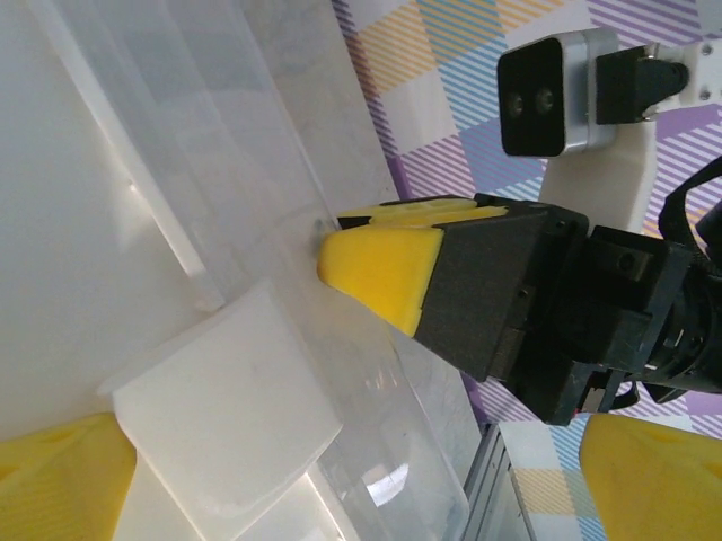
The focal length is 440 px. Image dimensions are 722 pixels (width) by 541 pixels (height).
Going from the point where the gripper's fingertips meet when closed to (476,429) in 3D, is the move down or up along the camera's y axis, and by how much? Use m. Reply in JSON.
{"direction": "down", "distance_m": 0.189}

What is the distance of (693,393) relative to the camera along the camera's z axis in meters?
0.537

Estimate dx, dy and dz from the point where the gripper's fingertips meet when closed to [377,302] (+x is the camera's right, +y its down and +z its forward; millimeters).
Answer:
(7, -25, 55)

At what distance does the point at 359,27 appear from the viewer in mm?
600

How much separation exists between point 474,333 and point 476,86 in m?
0.495

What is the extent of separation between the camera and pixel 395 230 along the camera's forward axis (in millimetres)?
143

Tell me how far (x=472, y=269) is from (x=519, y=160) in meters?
0.475

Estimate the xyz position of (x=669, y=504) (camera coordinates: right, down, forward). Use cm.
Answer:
(5.0, 3.7, 6.9)

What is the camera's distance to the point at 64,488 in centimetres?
7.2

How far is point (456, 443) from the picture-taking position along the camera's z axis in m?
0.565

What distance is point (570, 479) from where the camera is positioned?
670 mm

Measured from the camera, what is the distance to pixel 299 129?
0.421 meters

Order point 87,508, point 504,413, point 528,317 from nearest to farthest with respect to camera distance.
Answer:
point 87,508 → point 528,317 → point 504,413

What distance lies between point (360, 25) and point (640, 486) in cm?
64.3

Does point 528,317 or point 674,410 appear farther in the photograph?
point 674,410

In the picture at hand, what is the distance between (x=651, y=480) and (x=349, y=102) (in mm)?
497

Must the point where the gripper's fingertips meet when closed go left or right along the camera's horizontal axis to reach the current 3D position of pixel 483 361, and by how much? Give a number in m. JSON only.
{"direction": "right", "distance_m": 0.043}

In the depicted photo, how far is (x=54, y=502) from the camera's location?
70 millimetres

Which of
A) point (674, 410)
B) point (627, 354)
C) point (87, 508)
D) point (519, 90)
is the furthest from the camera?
point (674, 410)

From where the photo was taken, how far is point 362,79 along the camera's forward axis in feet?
2.039

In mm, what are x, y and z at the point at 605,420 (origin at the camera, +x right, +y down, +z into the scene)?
(52, 31, 91)

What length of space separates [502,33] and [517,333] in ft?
1.621

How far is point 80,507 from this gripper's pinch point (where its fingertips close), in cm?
5.2

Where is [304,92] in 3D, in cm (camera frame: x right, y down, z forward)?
(-5.0, -17.8, 43.8)

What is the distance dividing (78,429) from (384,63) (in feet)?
2.011

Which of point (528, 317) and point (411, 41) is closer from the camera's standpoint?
point (528, 317)
